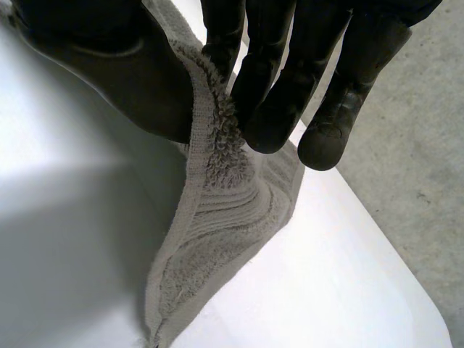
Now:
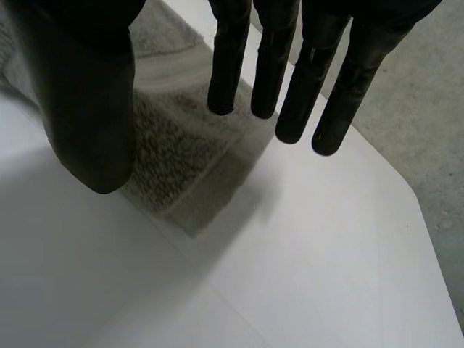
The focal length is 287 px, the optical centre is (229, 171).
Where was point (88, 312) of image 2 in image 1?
out of view
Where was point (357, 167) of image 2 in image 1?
[397, 303]
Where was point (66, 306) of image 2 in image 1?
out of view
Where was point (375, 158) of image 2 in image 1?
[410, 283]
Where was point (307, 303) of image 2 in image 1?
out of view
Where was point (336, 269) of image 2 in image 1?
out of view
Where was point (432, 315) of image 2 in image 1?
out of view
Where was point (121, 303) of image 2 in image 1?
out of view
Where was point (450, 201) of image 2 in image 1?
out of view
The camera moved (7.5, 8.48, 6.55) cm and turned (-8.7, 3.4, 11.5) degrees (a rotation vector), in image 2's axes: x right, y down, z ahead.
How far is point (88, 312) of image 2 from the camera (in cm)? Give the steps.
In image 1: out of view, so can't triangulate
Depth ≈ 10.1 cm
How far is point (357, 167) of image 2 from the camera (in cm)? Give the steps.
In image 1: (397, 303)
Lens distortion: small
Without the rotation = (397, 303) rotated by (8.7, -3.4, -11.5) degrees = (385, 219)
Disparity in y = 219 − 167 = 52 px
Pixels from centre = 219 − 171 = 48 px
Depth = (focal length × move down − pixels from centre × move ahead) / disparity = (287 × 8.48 − 48 × 6.55) / 52 = (2433.76 − 314.4) / 52 = 2119.36 / 52 = 40.8 cm
